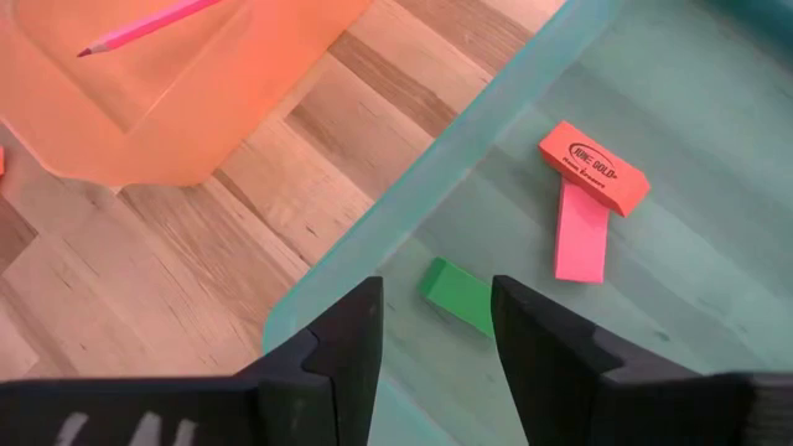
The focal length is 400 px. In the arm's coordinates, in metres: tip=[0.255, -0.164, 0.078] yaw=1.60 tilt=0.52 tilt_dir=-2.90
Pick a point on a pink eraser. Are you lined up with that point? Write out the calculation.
Pink eraser: pixel (580, 233)
Going straight down, the gripper lands at: (446, 289)
Offset right in the image ≈ 0.061 m
Offset up in the image ≈ 0.025 m
Image right, in the arm's axes = (cos(yaw), sin(yaw)) = (cos(1.60), sin(1.60)) = (-0.029, 1.000)
Image up, in the arm's axes = (-sin(yaw), cos(yaw)) = (-1.000, -0.029)
Move = offset right × image right + offset up × image up = 0.061 × (-0.029, 1.000) + 0.025 × (-1.000, -0.029) = (-0.027, 0.060) m
Goal = tip + move = (0.255, -0.164) + (-0.027, 0.060) = (0.228, -0.104) m
Length of the move = √((-0.027)² + 0.060²) = 0.066 m
Lined up (within 0.02 m)? 0.066 ≥ 0.02, so no
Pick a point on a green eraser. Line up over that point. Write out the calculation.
Green eraser: pixel (457, 295)
Going straight down, the gripper lands at: (446, 289)
Offset right in the image ≈ 0.005 m
Offset up in the image ≈ -0.003 m
Image right, in the arm's axes = (cos(yaw), sin(yaw)) = (cos(1.60), sin(1.60)) = (-0.029, 1.000)
Image up, in the arm's axes = (-sin(yaw), cos(yaw)) = (-1.000, -0.029)
Move = offset right × image right + offset up × image up = 0.005 × (-0.029, 1.000) + (-0.003) × (-1.000, -0.029) = (0.003, 0.005) m
Goal = tip + move = (0.255, -0.164) + (0.003, 0.005) = (0.258, -0.159) m
Length of the move = √(0.003² + 0.005²) = 0.006 m
Lined up before moving (within 0.02 m)? 0.006 < 0.02, so yes
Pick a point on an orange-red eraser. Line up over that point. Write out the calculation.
Orange-red eraser: pixel (592, 166)
Going straight down, the gripper lands at: (446, 289)
Offset right in the image ≈ 0.067 m
Offset up in the image ≈ 0.055 m
Image right, in the arm's axes = (cos(yaw), sin(yaw)) = (cos(1.60), sin(1.60)) = (-0.029, 1.000)
Image up, in the arm's axes = (-sin(yaw), cos(yaw)) = (-1.000, -0.029)
Move = offset right × image right + offset up × image up = 0.067 × (-0.029, 1.000) + 0.055 × (-1.000, -0.029) = (-0.057, 0.065) m
Goal = tip + move = (0.255, -0.164) + (-0.057, 0.065) = (0.198, -0.099) m
Length of the move = √((-0.057)² + 0.065²) = 0.086 m
Lined up before moving (within 0.02 m)? 0.086 ≥ 0.02, so no
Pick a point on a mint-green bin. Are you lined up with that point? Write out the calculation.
Mint-green bin: pixel (694, 148)
Going straight down, the gripper lands at: (446, 289)
Offset right in the image ≈ 0.119 m
Offset up in the image ≈ 0.068 m
Image right, in the arm's axes = (cos(yaw), sin(yaw)) = (cos(1.60), sin(1.60)) = (-0.029, 1.000)
Image up, in the arm's axes = (-sin(yaw), cos(yaw)) = (-1.000, -0.029)
Move = offset right × image right + offset up × image up = 0.119 × (-0.029, 1.000) + 0.068 × (-1.000, -0.029) = (-0.071, 0.117) m
Goal = tip + move = (0.255, -0.164) + (-0.071, 0.117) = (0.184, -0.047) m
Length of the move = √((-0.071)² + 0.117²) = 0.137 m
Lined up (within 0.02 m)? 0.137 ≥ 0.02, so no
